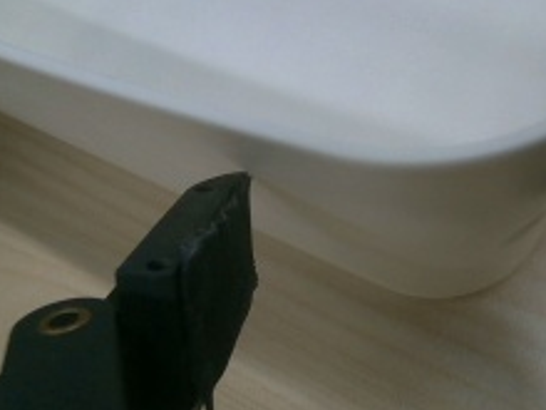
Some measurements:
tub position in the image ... 331,33
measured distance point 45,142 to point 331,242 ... 13.4 centimetres.
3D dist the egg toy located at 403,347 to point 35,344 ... Egg toy not visible.
